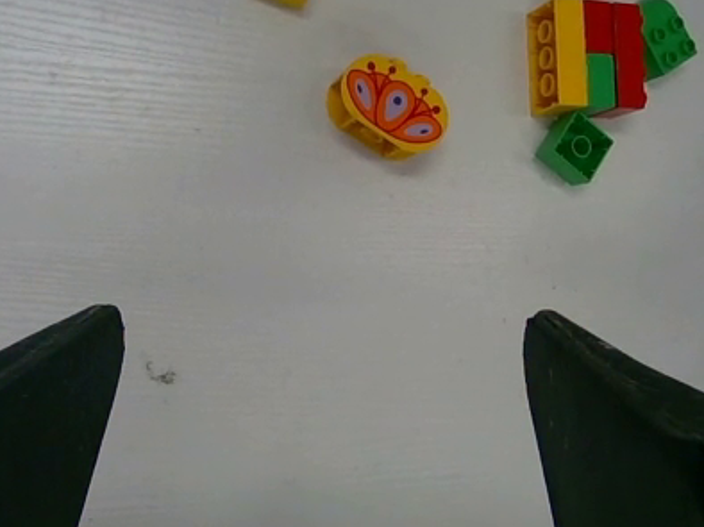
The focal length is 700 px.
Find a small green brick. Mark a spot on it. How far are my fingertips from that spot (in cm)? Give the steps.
Where the fingertips would meet: pixel (316, 322), depth ≈ 14.9 cm
Small green brick: pixel (574, 150), depth ≈ 41.8 cm
Ahead = object depth - fingertip depth = 41.8 - 14.9 = 26.9 cm
Right of the fingertips ≈ 14.4 cm
Down from the fingertips ≈ -7.2 cm
Distance = √(ahead² + right² + down²) = √(26.9² + 14.4² + (-7.2)²) = 31.3 cm
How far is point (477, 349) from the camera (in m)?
0.408
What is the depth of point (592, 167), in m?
0.415
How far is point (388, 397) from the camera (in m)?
0.391
